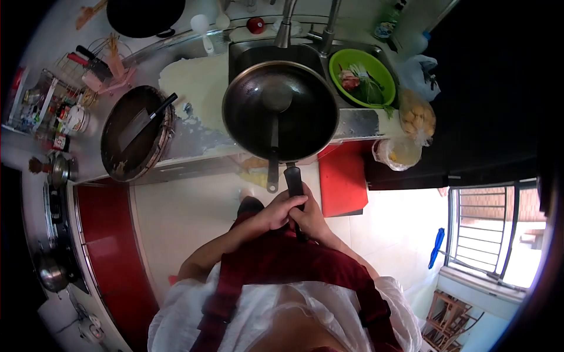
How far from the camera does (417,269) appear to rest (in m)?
1.246

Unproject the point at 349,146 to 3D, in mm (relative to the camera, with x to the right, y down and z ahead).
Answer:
(578, -203, 1330)

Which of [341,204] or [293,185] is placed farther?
[341,204]

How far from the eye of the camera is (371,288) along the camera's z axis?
20.1 cm

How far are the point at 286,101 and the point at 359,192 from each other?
1066 mm

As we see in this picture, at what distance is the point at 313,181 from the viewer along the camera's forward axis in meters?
1.305

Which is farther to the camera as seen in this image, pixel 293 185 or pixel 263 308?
pixel 293 185

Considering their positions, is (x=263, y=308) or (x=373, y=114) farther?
(x=373, y=114)

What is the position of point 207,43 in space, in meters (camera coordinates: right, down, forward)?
(-0.285, -0.537, 0.572)

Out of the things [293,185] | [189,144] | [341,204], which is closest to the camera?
[293,185]

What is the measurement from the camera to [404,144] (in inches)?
26.63

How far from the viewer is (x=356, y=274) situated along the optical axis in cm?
22.1

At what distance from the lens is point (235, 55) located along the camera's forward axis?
2.006 feet

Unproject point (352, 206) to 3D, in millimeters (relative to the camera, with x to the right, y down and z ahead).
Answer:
(586, 259, 1281)

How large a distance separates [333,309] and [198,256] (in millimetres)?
291

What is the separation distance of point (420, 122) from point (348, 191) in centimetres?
88.3

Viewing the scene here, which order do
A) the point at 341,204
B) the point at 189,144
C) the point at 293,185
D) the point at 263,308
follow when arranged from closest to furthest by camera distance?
the point at 263,308 < the point at 293,185 < the point at 189,144 < the point at 341,204

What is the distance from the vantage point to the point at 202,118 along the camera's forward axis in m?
0.563

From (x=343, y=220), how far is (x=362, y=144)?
25.13 inches

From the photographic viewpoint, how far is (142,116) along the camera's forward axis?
1.641 ft

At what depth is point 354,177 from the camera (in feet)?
4.302

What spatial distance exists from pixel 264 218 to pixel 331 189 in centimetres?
98.6

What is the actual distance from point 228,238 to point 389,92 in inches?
32.82
